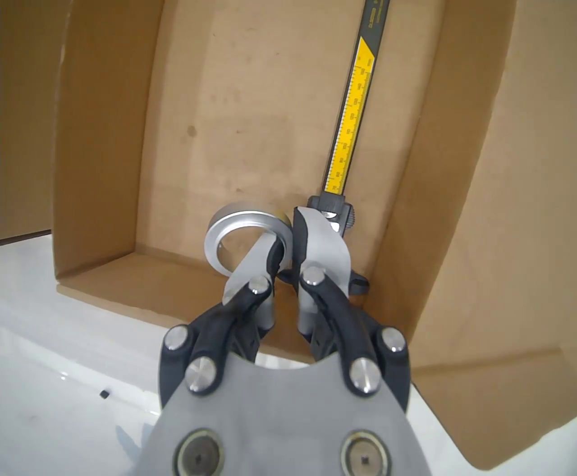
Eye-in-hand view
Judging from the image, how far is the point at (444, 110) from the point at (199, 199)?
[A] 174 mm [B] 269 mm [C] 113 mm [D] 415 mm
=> [A] 174 mm
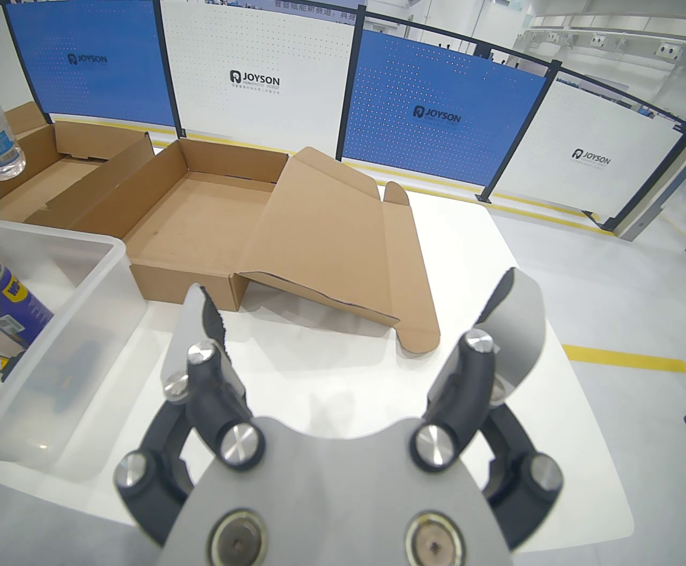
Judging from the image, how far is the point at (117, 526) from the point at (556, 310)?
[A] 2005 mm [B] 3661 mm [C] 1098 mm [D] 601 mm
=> [A] 2005 mm
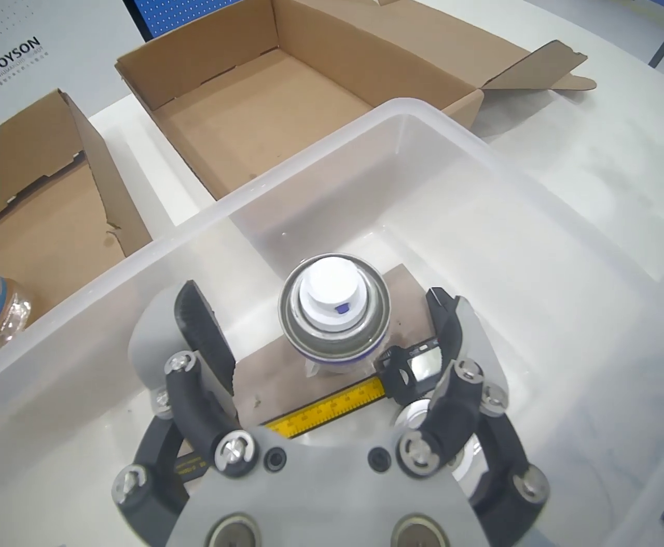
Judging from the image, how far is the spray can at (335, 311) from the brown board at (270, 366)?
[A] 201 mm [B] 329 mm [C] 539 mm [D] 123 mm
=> [D] 123 mm
